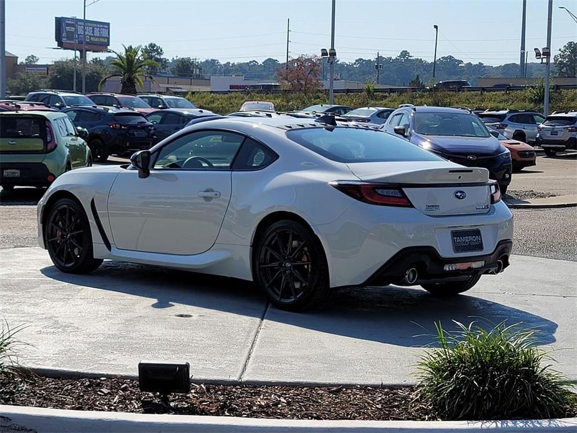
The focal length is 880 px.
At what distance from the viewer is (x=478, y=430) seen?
4.35m

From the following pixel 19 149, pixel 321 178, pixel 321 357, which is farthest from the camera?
pixel 19 149

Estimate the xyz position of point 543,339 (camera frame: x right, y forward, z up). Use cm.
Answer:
(184, 632, -89)

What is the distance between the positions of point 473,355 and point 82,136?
13457 millimetres

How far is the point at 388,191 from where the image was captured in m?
6.54

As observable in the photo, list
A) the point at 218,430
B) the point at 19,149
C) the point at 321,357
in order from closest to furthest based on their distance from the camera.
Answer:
the point at 218,430, the point at 321,357, the point at 19,149

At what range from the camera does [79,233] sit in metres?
8.30

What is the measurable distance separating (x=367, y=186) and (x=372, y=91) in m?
54.3

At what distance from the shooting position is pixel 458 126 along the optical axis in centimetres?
1758

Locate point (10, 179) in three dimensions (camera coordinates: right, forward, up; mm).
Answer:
(-4737, 14945, 633)

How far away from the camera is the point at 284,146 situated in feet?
23.6

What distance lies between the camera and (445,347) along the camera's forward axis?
15.8 ft

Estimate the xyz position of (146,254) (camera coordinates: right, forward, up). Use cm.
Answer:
(-127, 784, -34)

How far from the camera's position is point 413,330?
256 inches

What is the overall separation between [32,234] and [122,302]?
4375 mm

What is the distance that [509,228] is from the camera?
7125mm

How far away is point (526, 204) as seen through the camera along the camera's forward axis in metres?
15.3

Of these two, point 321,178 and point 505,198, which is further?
point 505,198

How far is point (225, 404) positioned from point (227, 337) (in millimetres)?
1422

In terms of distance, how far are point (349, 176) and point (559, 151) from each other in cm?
2894

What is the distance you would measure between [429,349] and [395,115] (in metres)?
13.6

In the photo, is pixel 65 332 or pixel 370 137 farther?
pixel 370 137

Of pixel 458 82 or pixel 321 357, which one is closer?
pixel 321 357
